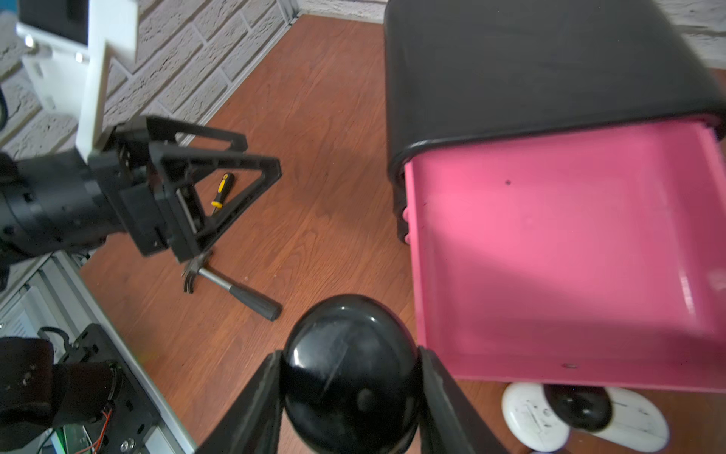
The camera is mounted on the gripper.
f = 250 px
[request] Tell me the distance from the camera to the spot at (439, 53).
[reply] ~194 mm
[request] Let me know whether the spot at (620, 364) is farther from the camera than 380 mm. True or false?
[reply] False
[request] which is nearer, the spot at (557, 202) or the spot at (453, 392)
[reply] The spot at (453, 392)
